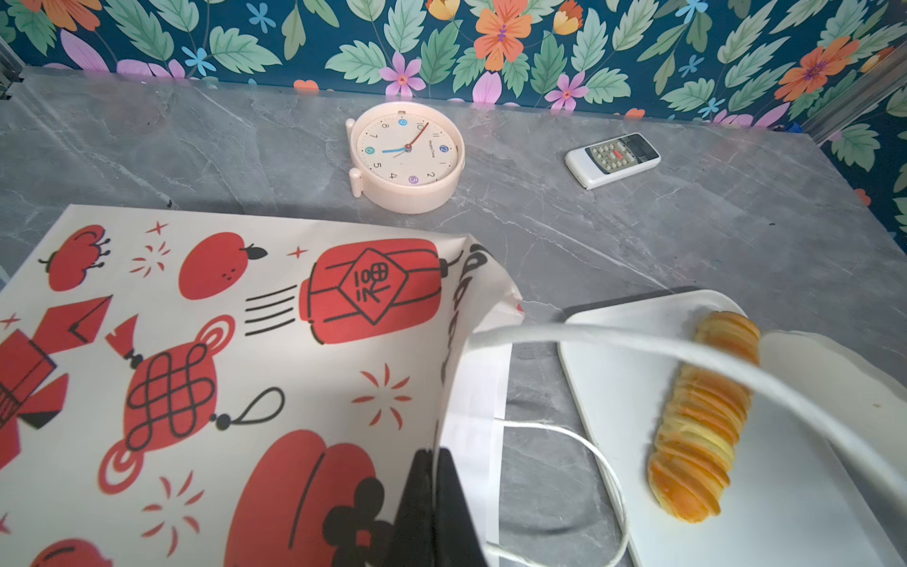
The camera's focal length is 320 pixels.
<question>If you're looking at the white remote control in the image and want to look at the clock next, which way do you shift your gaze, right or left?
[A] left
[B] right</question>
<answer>A</answer>
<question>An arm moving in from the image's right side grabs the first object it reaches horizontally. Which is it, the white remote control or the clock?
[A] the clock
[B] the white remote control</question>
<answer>B</answer>
